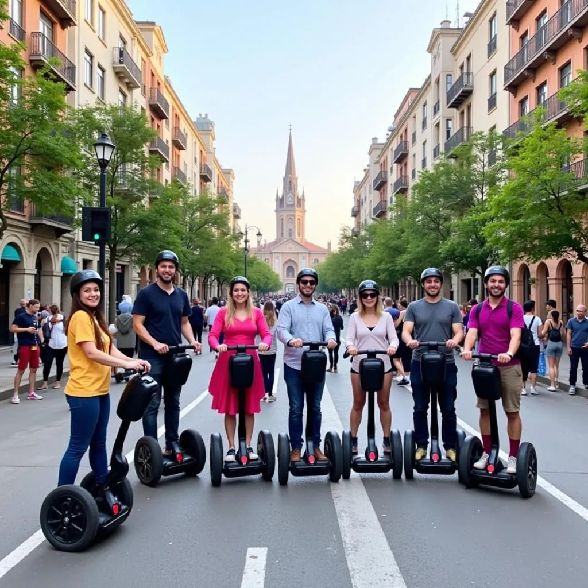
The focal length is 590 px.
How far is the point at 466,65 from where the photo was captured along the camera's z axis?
37469mm

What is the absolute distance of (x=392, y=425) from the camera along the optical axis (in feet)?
28.1

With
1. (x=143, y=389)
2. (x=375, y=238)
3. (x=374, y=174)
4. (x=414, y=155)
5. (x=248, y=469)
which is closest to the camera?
(x=143, y=389)

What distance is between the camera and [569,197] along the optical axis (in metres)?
15.4

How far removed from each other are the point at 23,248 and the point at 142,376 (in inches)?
801

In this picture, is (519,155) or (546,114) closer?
(519,155)

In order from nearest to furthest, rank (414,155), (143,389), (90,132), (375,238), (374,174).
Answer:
(143,389) → (90,132) → (375,238) → (414,155) → (374,174)

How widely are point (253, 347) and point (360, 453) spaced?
1.90m

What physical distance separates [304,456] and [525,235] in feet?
40.2

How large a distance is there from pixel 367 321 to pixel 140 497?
268 cm

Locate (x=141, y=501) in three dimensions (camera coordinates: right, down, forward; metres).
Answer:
(-1.32, 1.79, 5.12)

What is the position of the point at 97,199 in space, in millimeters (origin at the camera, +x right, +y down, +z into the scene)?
(-7639, -3669, 23031)

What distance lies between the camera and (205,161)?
66.9 m

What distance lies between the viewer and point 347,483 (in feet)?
18.4

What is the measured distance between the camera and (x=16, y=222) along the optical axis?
21.8 m

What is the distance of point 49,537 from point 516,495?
3864 millimetres

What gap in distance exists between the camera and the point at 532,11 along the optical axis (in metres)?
27.3

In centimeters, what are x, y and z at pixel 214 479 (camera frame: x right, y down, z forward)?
(-73, 171, 548)

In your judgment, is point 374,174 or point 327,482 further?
point 374,174

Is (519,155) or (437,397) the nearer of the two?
(437,397)

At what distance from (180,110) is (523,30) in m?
30.9

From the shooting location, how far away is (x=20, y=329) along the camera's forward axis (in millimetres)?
10805

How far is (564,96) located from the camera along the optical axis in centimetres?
1384
